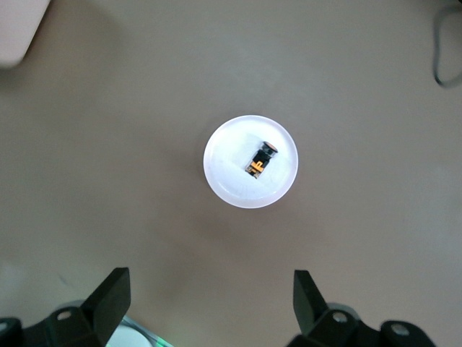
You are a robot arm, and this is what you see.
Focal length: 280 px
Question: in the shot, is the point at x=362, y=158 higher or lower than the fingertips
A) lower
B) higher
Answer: B

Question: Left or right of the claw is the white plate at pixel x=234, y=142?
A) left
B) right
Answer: B

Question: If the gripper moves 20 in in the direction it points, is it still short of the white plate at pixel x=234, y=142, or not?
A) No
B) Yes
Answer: A

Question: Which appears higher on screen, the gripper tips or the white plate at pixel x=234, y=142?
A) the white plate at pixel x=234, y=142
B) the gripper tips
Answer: A

